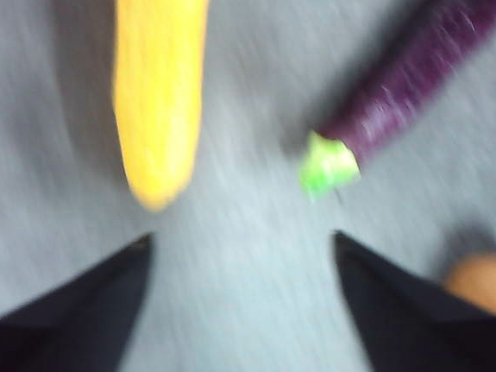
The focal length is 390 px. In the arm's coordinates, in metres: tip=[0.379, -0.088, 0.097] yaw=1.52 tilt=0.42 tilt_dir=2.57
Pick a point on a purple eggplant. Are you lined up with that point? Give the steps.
Purple eggplant: at (464, 9)
Where the gripper would land: (210, 214)
Gap right in the picture ≈ 0.128 m
Gap up in the picture ≈ 0.108 m
Picture right, in the arm's axes = (cos(yaw), sin(yaw)) = (cos(1.52), sin(1.52)) = (0.051, 0.999)
Picture up, in the arm's axes = (-sin(yaw), cos(yaw)) = (-0.999, 0.051)
Move = gap right * picture right + gap up * picture up = 0.128 * (0.051, 0.999) + 0.108 * (-0.999, 0.051) = (-0.101, 0.133) m
New position = tip + move = (0.379, -0.088) + (-0.101, 0.133) = (0.278, 0.045) m
Length of the move = sqrt((-0.101)^2 + 0.133^2) = 0.167 m
Lined up (within 0.02 m)? 0.167 >= 0.02, so no
